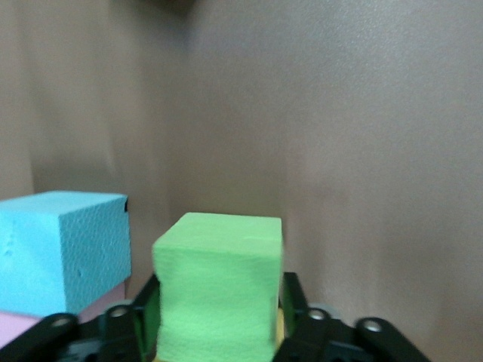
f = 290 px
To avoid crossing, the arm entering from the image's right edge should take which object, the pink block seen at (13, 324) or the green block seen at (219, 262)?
The green block.
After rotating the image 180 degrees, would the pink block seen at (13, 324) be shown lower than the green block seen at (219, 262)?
No.
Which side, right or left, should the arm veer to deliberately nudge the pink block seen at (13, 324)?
Left.
